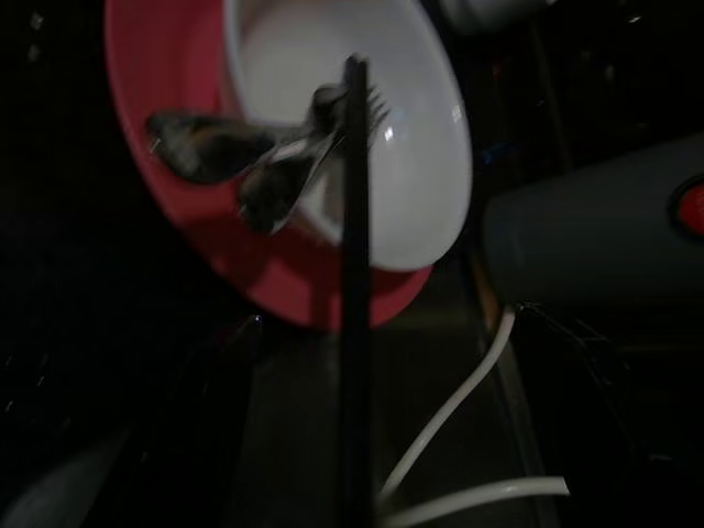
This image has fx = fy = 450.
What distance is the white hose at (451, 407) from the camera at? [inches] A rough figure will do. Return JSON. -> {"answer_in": 13}
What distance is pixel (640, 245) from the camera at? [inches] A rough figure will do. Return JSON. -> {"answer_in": 12}
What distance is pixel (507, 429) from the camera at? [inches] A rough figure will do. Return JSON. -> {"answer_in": 16}
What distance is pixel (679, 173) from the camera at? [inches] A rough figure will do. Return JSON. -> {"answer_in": 12}
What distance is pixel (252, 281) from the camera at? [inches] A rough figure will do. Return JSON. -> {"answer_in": 8}
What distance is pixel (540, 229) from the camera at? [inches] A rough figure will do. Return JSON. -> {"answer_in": 14}
